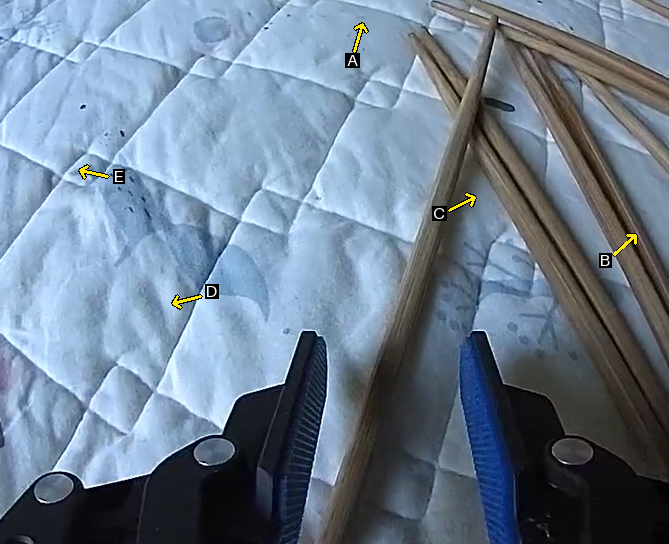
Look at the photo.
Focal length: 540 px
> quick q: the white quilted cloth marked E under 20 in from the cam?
Yep
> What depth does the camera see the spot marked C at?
Approximately 7.2 in
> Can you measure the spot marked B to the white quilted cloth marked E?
Approximately 8.1 in
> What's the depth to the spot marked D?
Approximately 6.2 in
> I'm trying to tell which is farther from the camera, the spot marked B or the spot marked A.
The spot marked A
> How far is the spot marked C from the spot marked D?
Approximately 4.2 in
